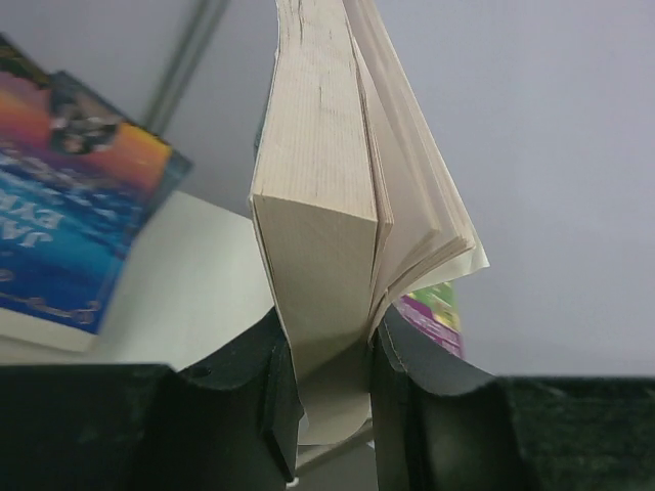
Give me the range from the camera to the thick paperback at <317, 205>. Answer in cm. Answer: 7.8 cm
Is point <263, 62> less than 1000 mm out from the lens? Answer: yes
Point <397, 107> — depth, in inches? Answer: 4.6 in
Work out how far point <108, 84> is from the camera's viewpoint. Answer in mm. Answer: 470 mm
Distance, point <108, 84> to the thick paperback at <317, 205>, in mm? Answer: 506 mm
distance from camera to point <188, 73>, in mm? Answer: 553 mm
